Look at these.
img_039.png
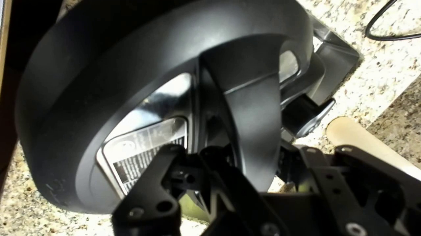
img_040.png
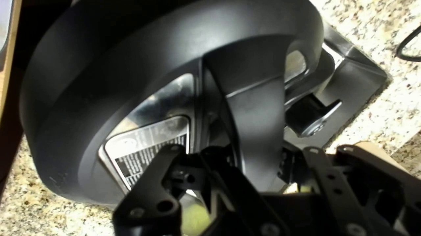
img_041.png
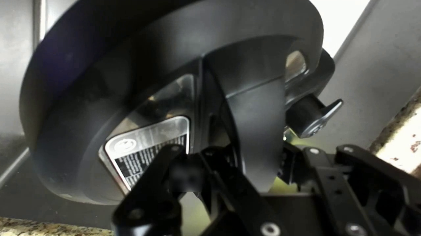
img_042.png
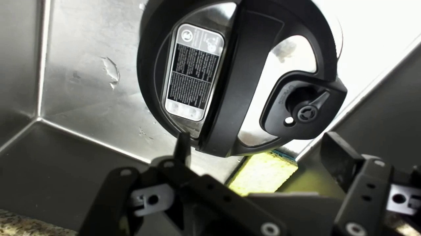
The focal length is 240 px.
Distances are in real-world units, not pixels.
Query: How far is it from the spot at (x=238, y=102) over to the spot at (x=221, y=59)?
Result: Roughly 54 mm in a straight line.
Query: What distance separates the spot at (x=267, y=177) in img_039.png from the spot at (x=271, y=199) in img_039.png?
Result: Best guess: 55 mm.
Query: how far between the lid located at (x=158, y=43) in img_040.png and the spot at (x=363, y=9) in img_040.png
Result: It's about 376 mm.
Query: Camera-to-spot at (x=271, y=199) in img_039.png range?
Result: Approximately 85 mm.
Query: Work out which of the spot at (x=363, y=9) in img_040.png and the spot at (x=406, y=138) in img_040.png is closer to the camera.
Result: The spot at (x=363, y=9) in img_040.png, it seems.
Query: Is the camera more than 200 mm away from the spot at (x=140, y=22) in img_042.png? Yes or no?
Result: Yes
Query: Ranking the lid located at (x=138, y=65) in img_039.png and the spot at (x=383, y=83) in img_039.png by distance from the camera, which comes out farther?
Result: The spot at (x=383, y=83) in img_039.png sits farther back.
